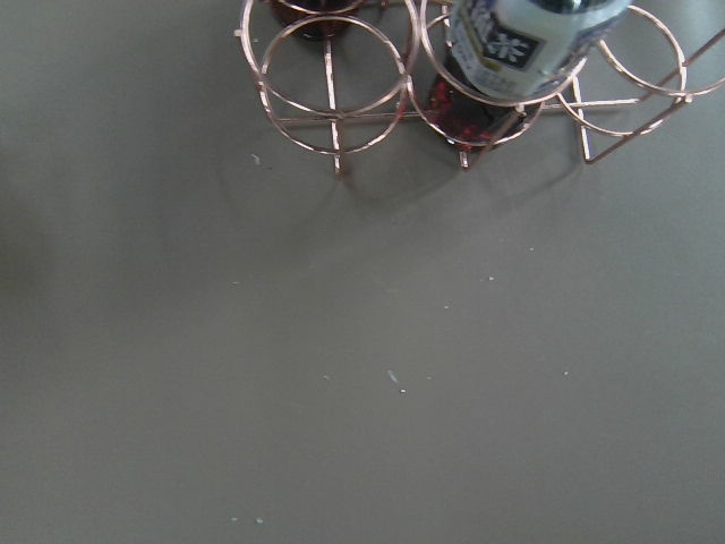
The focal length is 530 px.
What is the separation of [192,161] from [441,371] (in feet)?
0.74

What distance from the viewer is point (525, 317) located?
14.40 inches

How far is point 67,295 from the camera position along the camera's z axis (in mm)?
354

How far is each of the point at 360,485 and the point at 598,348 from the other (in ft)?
0.62

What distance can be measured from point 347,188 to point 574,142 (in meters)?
0.17

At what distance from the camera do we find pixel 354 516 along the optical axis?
13.71 inches

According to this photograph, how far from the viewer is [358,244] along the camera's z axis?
0.37 metres

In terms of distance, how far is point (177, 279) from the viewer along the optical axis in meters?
0.36

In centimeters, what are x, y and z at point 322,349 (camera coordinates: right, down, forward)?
(-2.8, 5.1, 35.8)

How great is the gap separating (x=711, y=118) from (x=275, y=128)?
0.32m

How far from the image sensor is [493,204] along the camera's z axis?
1.224 ft

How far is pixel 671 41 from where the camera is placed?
38.5cm

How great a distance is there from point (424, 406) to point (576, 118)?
230 millimetres

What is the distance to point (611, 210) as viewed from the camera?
1.237 ft

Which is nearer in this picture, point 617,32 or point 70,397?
point 70,397

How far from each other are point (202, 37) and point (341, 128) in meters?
0.12

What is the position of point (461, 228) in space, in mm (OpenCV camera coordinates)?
(69, -33, 370)

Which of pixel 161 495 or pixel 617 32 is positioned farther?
pixel 617 32

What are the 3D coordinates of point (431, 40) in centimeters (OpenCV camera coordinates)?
(4.9, -17.0, 38.2)

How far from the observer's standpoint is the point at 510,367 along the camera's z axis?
36.2cm

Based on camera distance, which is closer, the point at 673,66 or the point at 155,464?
the point at 155,464
